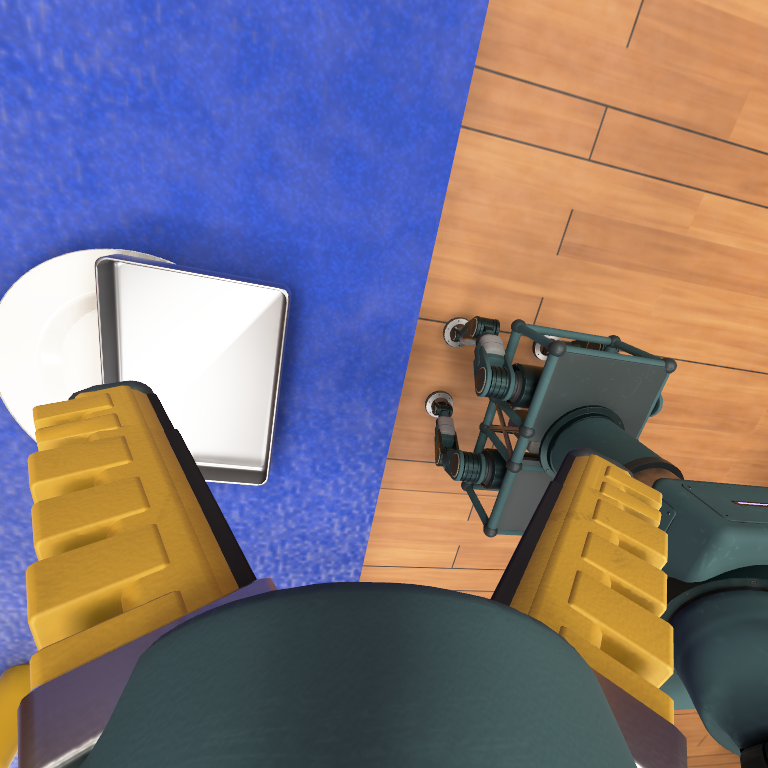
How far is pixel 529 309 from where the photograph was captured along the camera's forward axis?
4.152 feet

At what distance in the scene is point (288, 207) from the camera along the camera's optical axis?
0.377 m

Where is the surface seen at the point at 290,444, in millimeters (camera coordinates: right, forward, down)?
(-114, 479, 74)

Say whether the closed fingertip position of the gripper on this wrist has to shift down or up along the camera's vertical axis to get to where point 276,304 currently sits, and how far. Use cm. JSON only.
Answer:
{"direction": "up", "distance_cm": 10.0}

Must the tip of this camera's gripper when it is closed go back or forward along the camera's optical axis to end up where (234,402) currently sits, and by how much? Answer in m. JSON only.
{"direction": "forward", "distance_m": 0.303}

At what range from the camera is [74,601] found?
0.168 feet

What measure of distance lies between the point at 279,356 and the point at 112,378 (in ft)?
0.522

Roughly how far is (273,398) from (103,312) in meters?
0.169

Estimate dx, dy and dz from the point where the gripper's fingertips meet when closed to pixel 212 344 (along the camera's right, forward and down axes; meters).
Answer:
(-0.165, 0.276, -0.062)

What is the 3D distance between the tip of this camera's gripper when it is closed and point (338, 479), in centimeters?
40.8

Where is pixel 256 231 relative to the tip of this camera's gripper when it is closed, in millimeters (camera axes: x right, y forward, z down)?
(-118, 265, -170)

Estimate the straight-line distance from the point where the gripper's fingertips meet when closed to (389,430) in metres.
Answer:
0.375

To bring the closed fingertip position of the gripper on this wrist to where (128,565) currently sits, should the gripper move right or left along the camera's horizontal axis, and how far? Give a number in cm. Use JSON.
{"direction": "left", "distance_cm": 3.1}

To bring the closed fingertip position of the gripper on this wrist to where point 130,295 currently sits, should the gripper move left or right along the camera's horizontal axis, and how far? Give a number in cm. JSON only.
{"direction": "left", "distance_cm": 22.9}

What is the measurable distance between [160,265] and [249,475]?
23.4 cm

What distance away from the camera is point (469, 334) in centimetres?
104.4

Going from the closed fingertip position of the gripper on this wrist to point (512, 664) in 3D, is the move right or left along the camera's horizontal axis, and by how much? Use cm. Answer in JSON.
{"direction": "right", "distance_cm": 1.8}

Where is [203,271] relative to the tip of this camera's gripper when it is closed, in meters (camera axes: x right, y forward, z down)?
(-0.156, 0.236, -0.123)

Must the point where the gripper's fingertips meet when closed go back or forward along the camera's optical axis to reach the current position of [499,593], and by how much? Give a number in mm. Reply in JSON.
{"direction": "back", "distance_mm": 48}

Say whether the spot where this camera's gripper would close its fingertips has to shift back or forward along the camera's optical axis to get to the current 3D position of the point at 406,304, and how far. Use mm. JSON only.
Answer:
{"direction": "forward", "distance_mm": 314}
